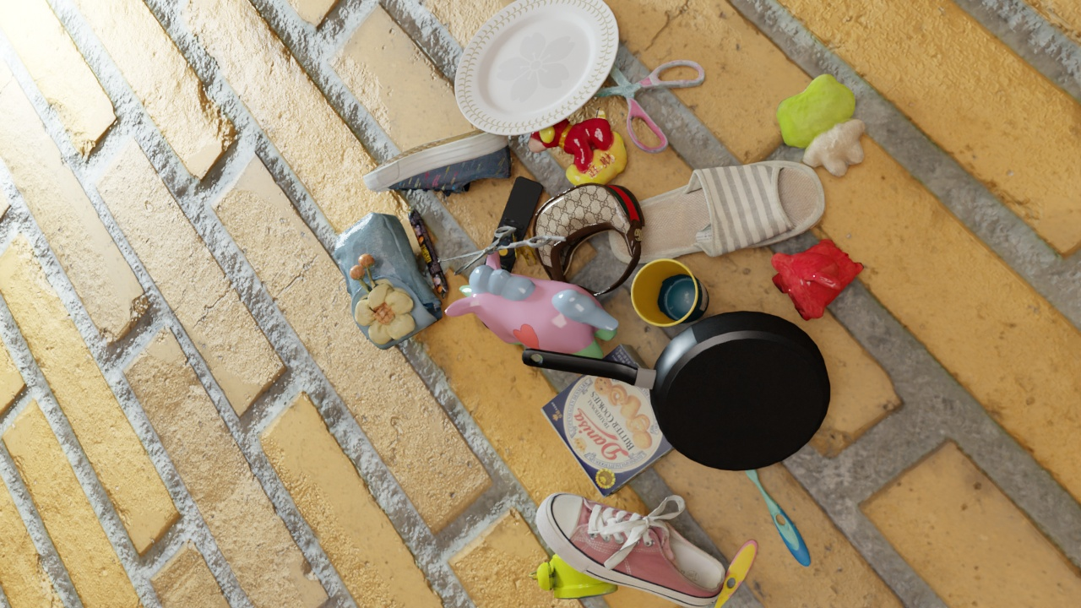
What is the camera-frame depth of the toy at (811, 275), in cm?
87.8
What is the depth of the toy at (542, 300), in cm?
98.9
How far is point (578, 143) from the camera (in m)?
1.002
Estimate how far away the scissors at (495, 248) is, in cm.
100.6
